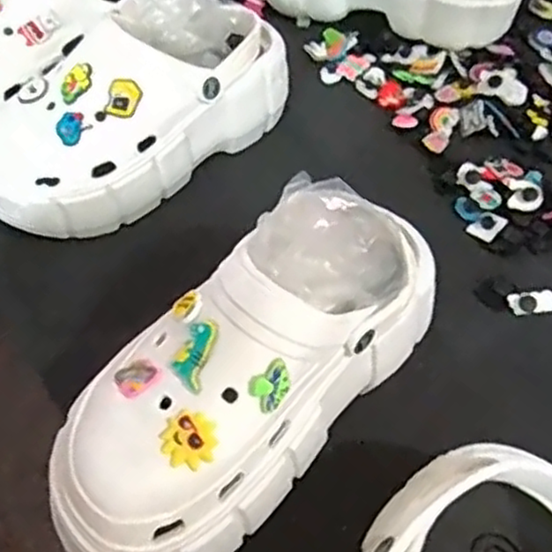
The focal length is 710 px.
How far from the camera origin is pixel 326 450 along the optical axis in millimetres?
413

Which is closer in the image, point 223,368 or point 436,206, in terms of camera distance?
point 223,368

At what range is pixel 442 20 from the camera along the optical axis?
0.631 meters

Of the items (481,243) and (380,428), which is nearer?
(380,428)

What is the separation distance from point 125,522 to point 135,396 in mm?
60

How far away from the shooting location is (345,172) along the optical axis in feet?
1.885

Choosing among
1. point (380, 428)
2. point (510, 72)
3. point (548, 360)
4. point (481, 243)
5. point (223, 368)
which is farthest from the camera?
point (510, 72)

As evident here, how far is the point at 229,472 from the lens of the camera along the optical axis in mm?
348

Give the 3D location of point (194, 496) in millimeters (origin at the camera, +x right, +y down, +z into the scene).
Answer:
(-40, 107, 339)

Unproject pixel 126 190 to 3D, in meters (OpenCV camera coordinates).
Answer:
(-0.109, -0.063, 0.508)

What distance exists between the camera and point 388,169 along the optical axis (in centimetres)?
57.2

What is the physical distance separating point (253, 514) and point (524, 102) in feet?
1.386

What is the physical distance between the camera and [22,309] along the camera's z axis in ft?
4.639

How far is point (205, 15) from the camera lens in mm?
517

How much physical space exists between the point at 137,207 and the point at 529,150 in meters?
0.317

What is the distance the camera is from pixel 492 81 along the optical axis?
62.1 centimetres

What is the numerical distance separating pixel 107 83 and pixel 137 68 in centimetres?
2.3

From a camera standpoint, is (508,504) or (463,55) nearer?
(508,504)

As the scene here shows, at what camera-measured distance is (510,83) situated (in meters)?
0.620

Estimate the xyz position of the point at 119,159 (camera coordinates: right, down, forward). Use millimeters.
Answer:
(-111, -83, 495)

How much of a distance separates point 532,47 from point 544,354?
1.048 ft

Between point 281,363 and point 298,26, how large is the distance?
442 millimetres

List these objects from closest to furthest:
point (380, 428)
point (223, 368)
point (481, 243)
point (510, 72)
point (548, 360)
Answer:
point (223, 368) < point (380, 428) < point (548, 360) < point (481, 243) < point (510, 72)
